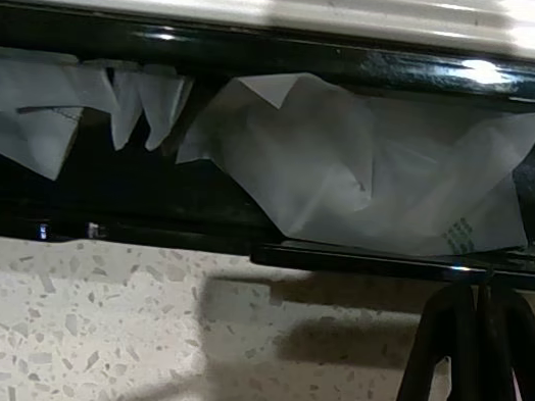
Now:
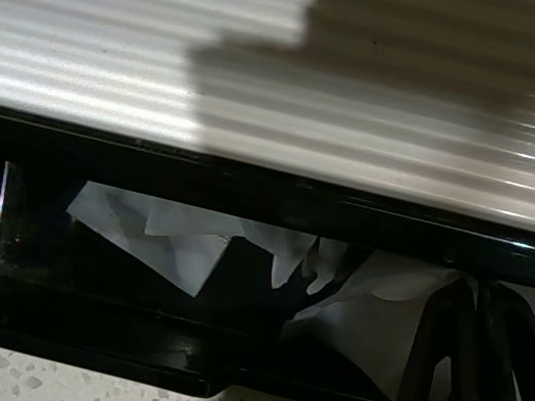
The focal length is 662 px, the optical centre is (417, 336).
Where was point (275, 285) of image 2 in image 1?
[117, 146]
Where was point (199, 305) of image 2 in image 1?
[62, 185]
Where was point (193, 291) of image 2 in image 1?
[53, 175]
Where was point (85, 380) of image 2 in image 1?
out of view
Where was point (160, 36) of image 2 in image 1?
out of view
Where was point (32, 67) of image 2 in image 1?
out of view
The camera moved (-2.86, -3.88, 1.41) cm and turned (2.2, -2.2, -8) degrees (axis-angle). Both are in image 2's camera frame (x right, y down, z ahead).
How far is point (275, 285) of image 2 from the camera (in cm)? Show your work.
Match in image 1: (117, 146)
Lens distortion: small
Corrected for the turn = (117, 146) rotated by (-2.2, 2.2, 8) degrees = (177, 139)
Shift in y = 139 - 285 = -146 px
Pixels from centre = 139 - 336 = -197 px
Depth = (focal length × move down - pixels from centre × move ahead) / shift = (662 × (-3.88) - (-197) × 1.41) / (-146) = (-2568.56 - (-277.77)) / (-146) = -2290.79 / (-146) = 15.7 cm
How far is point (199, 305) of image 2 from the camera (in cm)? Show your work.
Match in image 1: (62, 185)
Lens distortion: small
Corrected for the turn = (62, 185) rotated by (-2.2, 2.2, 8) degrees = (119, 169)
Shift in y = 169 - 305 = -136 px
Pixels from centre = 169 - 336 = -167 px
Depth = (focal length × move down - pixels from centre × move ahead) / shift = (662 × (-3.88) - (-167) × 1.41) / (-136) = (-2568.56 - (-235.47)) / (-136) = -2333.09 / (-136) = 17.2 cm
